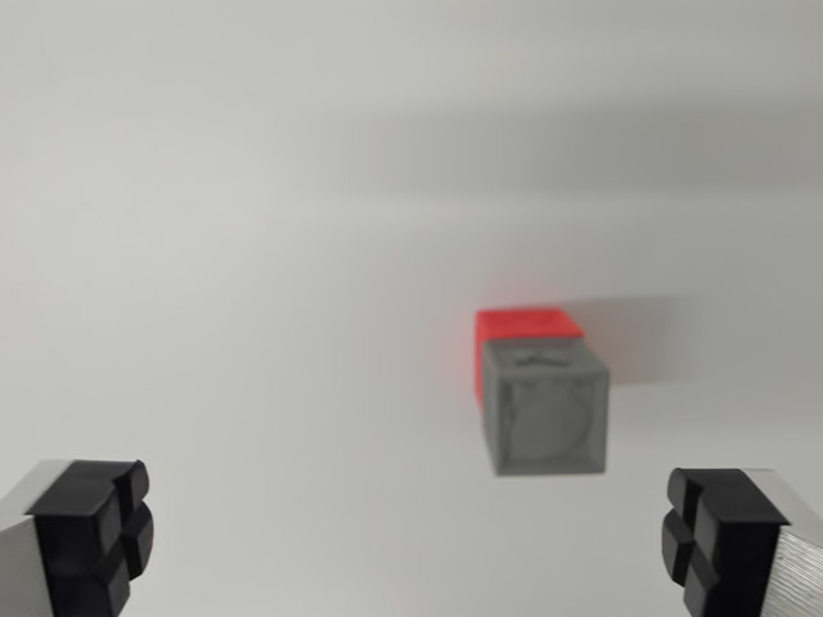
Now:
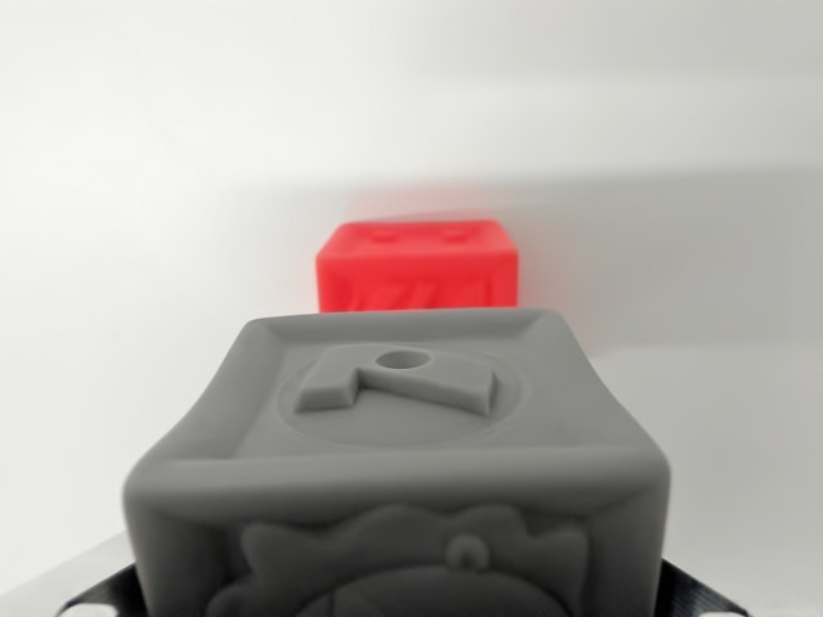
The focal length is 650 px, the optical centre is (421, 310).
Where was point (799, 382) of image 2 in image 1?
[725, 394]
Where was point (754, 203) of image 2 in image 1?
[696, 299]
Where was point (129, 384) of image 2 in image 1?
[355, 399]
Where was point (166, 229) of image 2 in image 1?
[384, 315]
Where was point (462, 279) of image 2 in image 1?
[556, 345]
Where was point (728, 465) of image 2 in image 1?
[689, 442]
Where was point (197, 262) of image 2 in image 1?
[399, 332]
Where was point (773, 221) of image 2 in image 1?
[707, 308]
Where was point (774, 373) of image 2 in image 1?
[712, 389]
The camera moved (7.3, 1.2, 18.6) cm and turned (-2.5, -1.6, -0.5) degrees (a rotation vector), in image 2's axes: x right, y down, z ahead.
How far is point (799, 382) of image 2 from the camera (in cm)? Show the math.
Same point in image 1: (725, 394)
Lens distortion: small
With the camera's turn undone = (725, 394) rotated by (2.5, 1.6, 0.5) degrees = (745, 369)
Shift in x = 745 - 799 = -54 px
Pixels from centre = 745 - 421 = 324 px
Depth = (focal length · move right - pixels from centre · move ahead) / shift = (650 · 7.3 - 324 · 18.6) / (-54) = (4745 - 6026.4) / (-54) = -1281.4 / (-54) = 23.7 cm
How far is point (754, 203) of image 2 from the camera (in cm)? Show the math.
Same point in image 1: (696, 299)
Lens distortion: small
With the camera's turn undone = (696, 299) rotated by (2.5, 1.6, 0.5) degrees = (718, 273)
Shift in y = 273 - 203 = 70 px
Pixels from centre = 273 - 310 = -37 px
Depth = (focal length · move down - pixels from centre · move ahead) / shift = (650 · 1.2 - (-37) · 18.6) / 70 = (780 - (-688.2)) / 70 = 1468.2 / 70 = 21.0 cm
